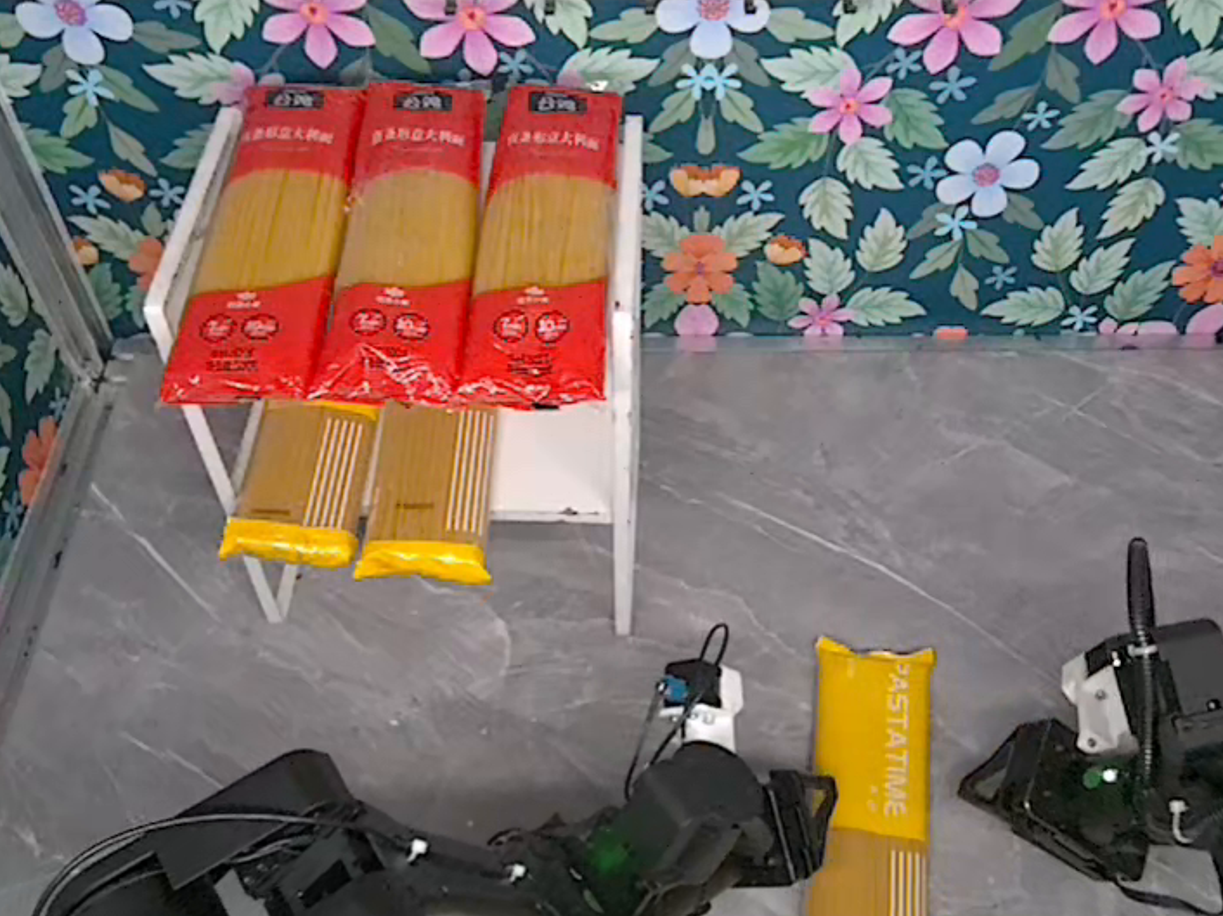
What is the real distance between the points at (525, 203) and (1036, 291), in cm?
62.0
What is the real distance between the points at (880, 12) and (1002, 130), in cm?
16.4
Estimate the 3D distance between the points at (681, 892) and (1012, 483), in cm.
54.6
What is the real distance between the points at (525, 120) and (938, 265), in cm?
49.9
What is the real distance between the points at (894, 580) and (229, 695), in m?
0.549
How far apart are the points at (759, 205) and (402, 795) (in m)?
0.595
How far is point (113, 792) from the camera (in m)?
0.953
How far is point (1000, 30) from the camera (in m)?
1.017
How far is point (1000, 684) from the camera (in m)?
1.004
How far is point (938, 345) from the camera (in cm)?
126.1
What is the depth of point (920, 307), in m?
1.241
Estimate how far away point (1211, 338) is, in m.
1.263
